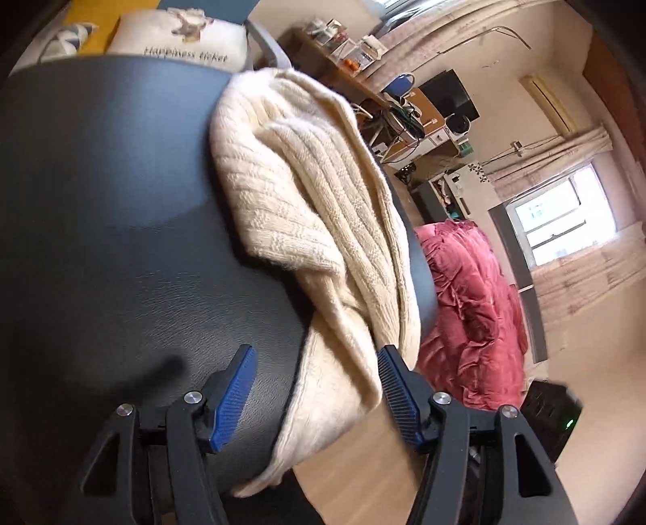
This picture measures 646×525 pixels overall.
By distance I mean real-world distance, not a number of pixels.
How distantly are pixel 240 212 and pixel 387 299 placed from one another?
183 mm

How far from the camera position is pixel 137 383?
0.12m

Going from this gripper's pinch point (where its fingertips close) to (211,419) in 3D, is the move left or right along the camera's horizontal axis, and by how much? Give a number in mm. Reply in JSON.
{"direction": "left", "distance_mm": 38}

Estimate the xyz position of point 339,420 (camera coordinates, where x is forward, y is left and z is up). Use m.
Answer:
(0.219, -0.018, -0.141)

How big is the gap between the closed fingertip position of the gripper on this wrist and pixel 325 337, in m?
0.11

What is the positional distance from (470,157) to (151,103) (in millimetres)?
3252

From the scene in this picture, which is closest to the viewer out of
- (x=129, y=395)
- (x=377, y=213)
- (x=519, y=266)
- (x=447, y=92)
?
(x=129, y=395)

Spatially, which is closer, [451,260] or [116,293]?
[116,293]

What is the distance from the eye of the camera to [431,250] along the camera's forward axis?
0.92 metres

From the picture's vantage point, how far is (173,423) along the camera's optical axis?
0.204 feet

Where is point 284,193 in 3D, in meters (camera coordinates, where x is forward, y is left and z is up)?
(0.229, 0.036, 0.083)

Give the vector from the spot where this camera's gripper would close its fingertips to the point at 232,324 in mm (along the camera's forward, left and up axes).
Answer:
(59, 72, -3)

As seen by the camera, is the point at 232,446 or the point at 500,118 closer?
the point at 232,446

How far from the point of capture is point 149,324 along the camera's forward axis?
144 millimetres

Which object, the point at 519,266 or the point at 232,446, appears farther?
the point at 519,266

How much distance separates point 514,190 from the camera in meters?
2.16

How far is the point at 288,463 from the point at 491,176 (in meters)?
3.30

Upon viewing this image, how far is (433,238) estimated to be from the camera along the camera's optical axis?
3.070 ft

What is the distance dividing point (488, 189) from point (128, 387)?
3.28 metres

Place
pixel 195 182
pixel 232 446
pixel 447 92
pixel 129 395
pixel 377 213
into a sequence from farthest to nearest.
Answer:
pixel 447 92
pixel 377 213
pixel 195 182
pixel 232 446
pixel 129 395

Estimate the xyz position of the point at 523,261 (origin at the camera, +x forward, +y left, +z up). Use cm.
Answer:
(226.4, -245.5, 21.1)

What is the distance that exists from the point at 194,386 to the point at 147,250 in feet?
0.36

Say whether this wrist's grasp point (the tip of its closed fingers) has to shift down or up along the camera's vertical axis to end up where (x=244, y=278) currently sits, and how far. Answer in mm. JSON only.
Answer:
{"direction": "up", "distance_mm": 35}

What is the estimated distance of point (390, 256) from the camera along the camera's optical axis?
285 millimetres

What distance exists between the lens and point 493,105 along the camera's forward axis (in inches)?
73.27

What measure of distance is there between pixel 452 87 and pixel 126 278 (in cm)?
292.7

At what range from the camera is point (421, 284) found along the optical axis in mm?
441
